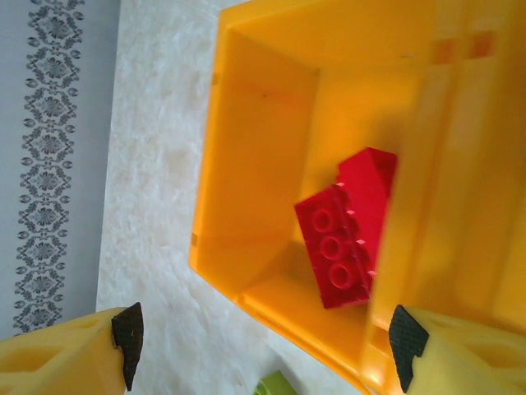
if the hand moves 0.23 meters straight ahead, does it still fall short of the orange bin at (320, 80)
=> no
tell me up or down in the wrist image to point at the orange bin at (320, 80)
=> up
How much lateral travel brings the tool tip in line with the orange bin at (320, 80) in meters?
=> right by 0.038 meters
